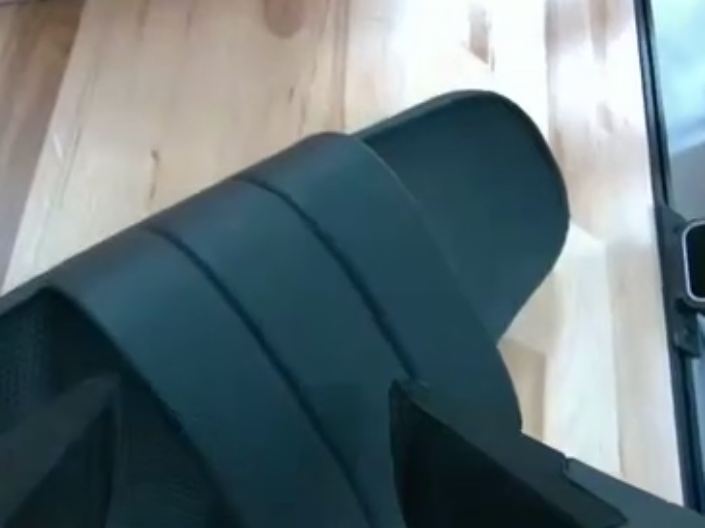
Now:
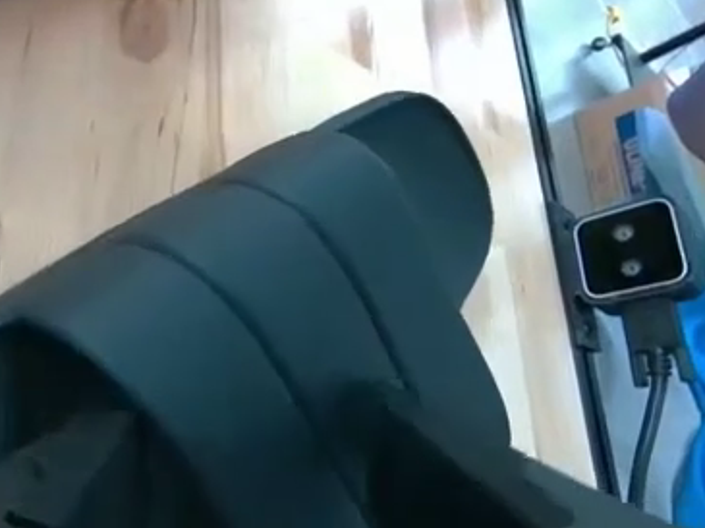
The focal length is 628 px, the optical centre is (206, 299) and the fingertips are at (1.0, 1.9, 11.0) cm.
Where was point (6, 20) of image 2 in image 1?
out of view
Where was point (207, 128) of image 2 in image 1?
[330, 99]
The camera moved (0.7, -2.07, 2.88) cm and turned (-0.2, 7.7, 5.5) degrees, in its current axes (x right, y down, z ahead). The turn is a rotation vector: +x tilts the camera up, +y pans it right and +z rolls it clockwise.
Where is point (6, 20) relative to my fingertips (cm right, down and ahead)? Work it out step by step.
Match in image 1: out of view, so can't triangulate
Estimated depth ≈ 16.5 cm
Right of the camera = (x − centre x) × depth ÷ focal length = (6 − 206) × 16.5 ÷ 628 = -5.3 cm
Down from the camera = (y − centre y) × depth ÷ focal length = (20 − 299) × 16.5 ÷ 628 = -7.3 cm
From the fingertips = (right, down, depth) − fingertips = (-5.3, -7.3, 16.5) − (1.0, 1.9, 11.0) = (-6.3, -9.2, 5.5) cm
If I closed now, would that point be between the fingertips? no
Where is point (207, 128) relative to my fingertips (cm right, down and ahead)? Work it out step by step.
Match in image 1: (330, 99)
Lens distortion: small
Corrected for the turn = (330, 99) rotated by (0.2, -7.7, -5.5) degrees = (225, 93)
Shift in y = 93 − 128 = -35 px
Pixels from centre = 93 − 299 = -206 px
Depth = (focal length × move down − pixels from centre × move ahead) ÷ shift = (628 × (-2.07) − (-206) × 2.88) ÷ (-35) = (-1299.96 − (-593.28)) ÷ (-35) = -706.68 ÷ (-35) = 20.2 cm
Right of the camera = (x − centre x) × depth ÷ focal length = (207 − 206) × 20.2 ÷ 628 = 0.0 cm
Down from the camera = (y − centre y) × depth ÷ focal length = (128 − 299) × 20.2 ÷ 628 = -5.5 cm
From the fingertips = (right, down, depth) − fingertips = (0.0, -5.5, 20.2) − (1.0, 1.9, 11.0) = (-1.0, -7.4, 9.2) cm
If I closed now, would that point be between the fingertips? no
